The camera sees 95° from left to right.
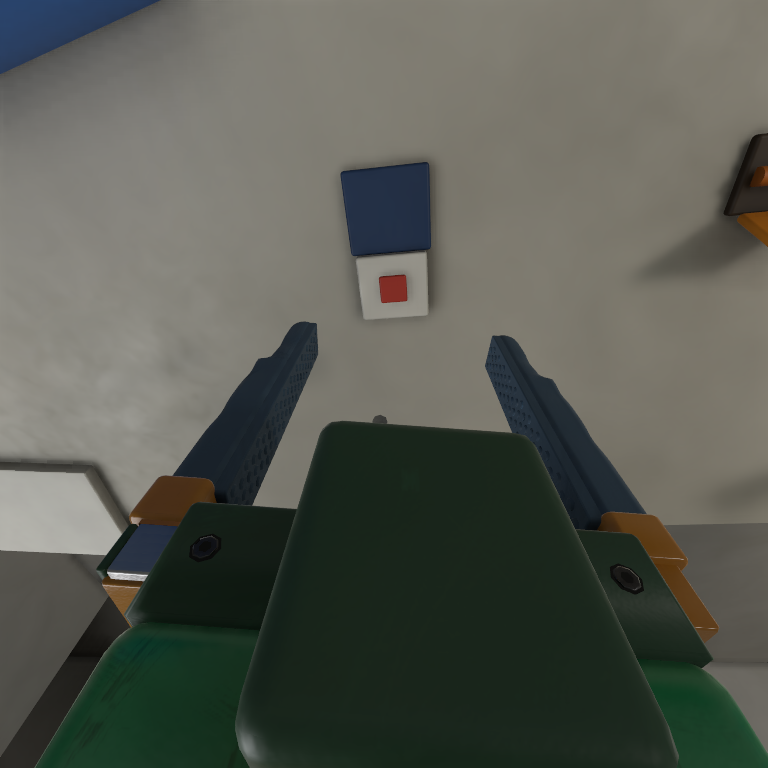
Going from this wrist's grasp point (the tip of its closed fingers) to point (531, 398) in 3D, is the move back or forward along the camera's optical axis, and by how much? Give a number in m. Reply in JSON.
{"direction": "back", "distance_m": 0.049}

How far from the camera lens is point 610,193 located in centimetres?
20.8

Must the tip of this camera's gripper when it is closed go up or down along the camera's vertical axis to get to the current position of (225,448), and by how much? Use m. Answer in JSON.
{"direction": "down", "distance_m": 0.035}

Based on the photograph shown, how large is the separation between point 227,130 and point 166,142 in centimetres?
3.8

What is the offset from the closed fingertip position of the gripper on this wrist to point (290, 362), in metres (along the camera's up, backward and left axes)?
(-0.011, 0.038, 0.044)

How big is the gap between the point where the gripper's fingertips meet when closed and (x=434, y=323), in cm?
9.7

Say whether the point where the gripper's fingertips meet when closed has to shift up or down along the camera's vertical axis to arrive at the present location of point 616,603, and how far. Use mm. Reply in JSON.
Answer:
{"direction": "down", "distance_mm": 51}

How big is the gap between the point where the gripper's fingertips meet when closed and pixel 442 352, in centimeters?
10.8

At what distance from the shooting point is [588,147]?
0.20 meters

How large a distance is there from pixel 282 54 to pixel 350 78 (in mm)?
36

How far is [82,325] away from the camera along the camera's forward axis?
269 mm

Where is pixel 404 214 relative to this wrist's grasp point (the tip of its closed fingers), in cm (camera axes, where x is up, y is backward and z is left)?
(8.5, -4.7, -0.3)

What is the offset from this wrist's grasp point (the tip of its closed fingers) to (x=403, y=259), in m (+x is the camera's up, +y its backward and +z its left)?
(0.061, -0.057, -0.003)

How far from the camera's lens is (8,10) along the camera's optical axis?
14.7cm

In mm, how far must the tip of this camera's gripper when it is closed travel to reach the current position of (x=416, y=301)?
82

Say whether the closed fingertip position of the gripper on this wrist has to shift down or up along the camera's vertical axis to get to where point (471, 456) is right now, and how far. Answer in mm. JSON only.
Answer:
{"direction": "down", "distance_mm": 28}

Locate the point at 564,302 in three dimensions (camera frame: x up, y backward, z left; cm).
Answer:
(5.7, -24.4, -12.6)

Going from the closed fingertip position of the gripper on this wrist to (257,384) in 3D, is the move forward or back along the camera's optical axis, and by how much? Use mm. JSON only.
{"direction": "back", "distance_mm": 53}

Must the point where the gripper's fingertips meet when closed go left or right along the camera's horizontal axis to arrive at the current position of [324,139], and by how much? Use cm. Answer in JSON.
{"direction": "left", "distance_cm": 4.3}
